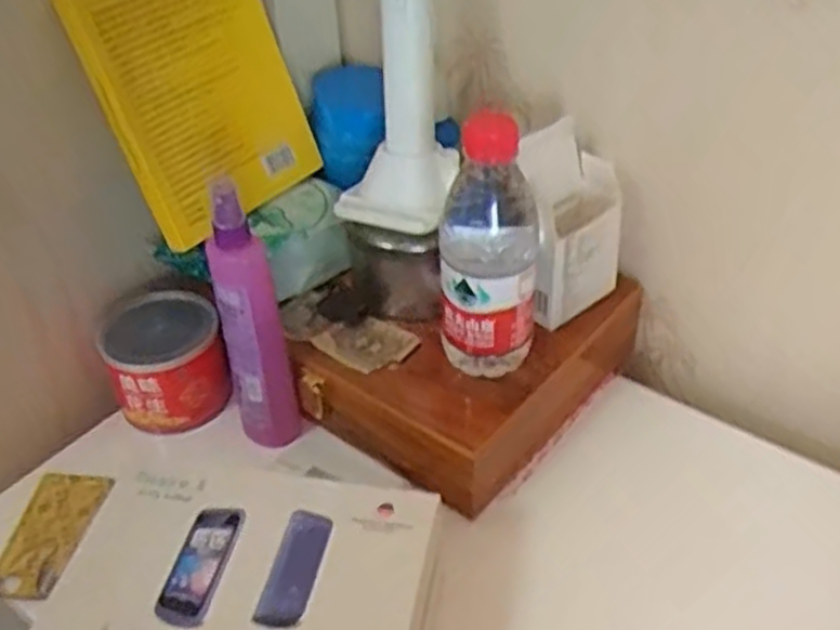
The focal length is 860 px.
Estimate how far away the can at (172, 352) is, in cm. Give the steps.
Opposite edges: (163, 289), (163, 434)
Real size: about 10.8 cm
Apparent size = 434 - 289 = 145 px
Depth = focal length * real size / apparent size = 860 * 10.8 / 145 = 64.1 cm
